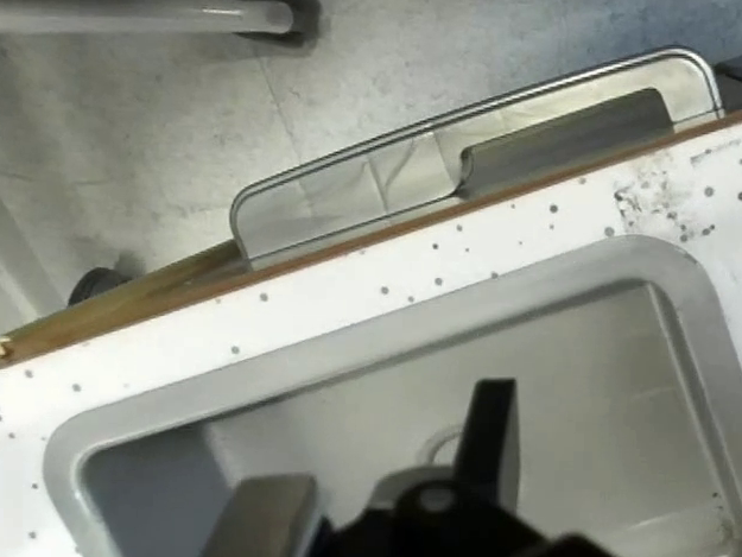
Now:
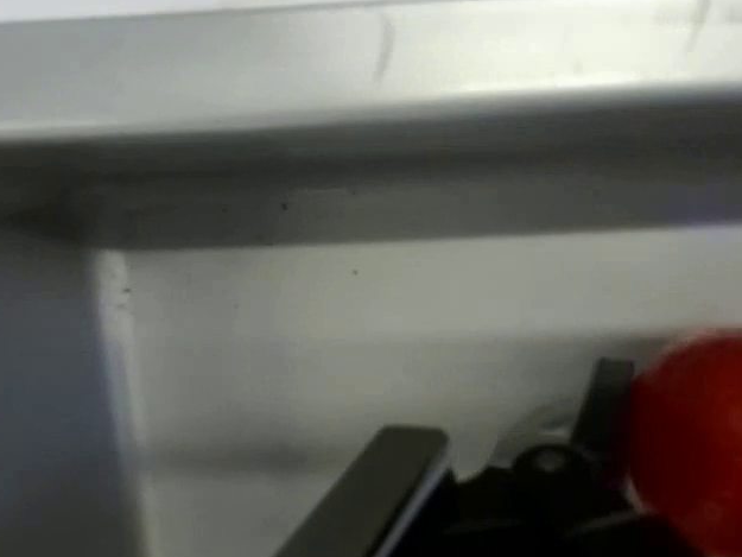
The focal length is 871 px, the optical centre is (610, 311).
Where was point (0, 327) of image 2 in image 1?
[180, 477]
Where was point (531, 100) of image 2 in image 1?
[346, 367]
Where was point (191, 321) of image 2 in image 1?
[259, 445]
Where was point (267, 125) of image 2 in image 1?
[260, 398]
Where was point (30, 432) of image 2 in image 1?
[207, 518]
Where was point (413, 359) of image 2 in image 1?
[366, 434]
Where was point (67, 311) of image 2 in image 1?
[203, 459]
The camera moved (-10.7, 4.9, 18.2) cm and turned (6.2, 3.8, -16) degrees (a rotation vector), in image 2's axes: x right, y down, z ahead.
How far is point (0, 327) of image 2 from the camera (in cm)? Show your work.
Same point in image 1: (180, 477)
Lens distortion: small
With the camera's turn undone = (180, 477) rotated by (-6.2, -3.8, 16) degrees = (52, 442)
Parallax in y = 442 - 327 = 115 px
Pixels from centre = 442 - 311 = 131 px
Depth = (focal length × move down - pixels from centre × move ahead) / parallax = (871 × 4.9 - 131 × 18.2) / 115 = (4267.9 - 2384.2) / 115 = 1883.7 / 115 = 16.4 cm
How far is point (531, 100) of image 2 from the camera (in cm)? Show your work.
Same point in image 1: (346, 367)
Lens distortion: small
With the camera's turn undone = (346, 367) rotated by (-6.2, -3.8, 16) degrees = (261, 378)
Parallax in y = 378 - 100 = 278 px
Pixels from centre = 378 - 311 = 67 px
Depth = (focal length × move down - pixels from centre × move ahead) / parallax = (871 × 4.9 - 67 × 18.2) / 278 = (4267.9 - 1219.4) / 278 = 3048.5 / 278 = 11.0 cm
